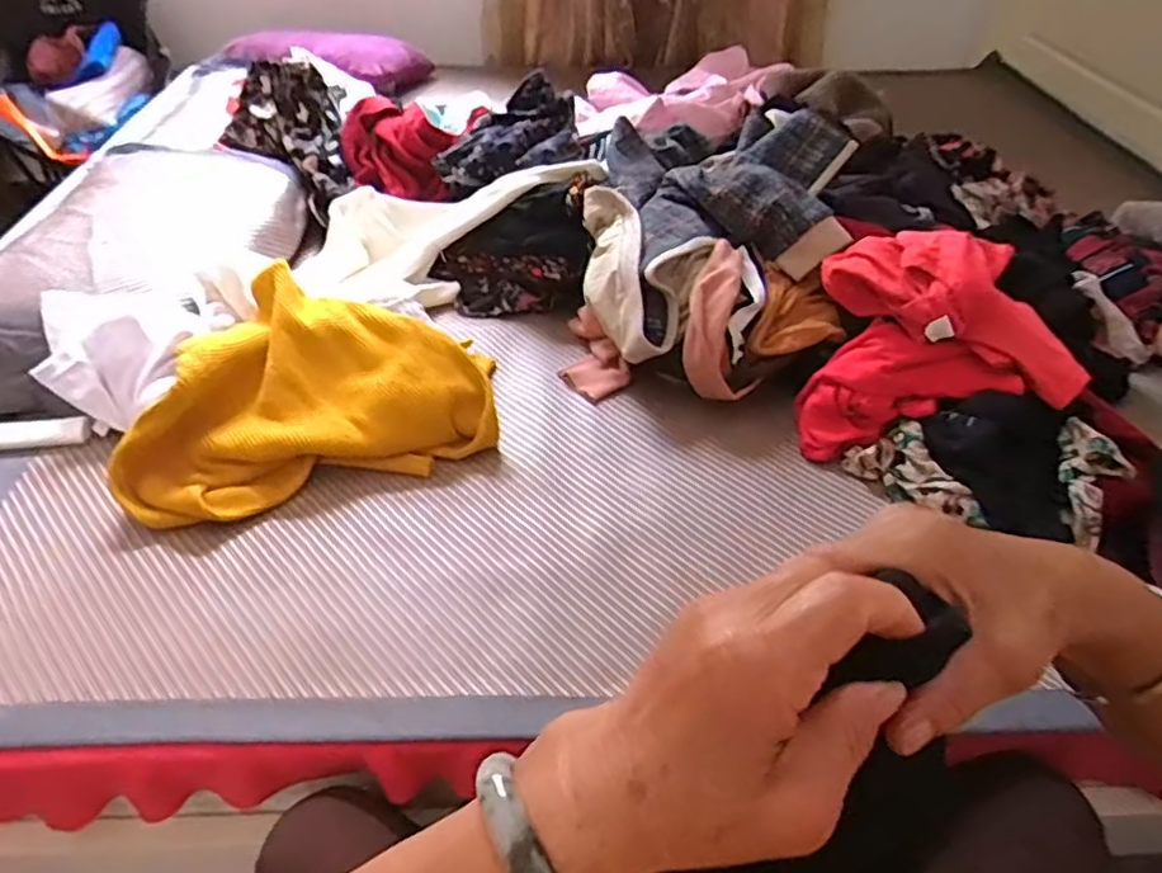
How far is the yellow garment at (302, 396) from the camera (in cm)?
86.5
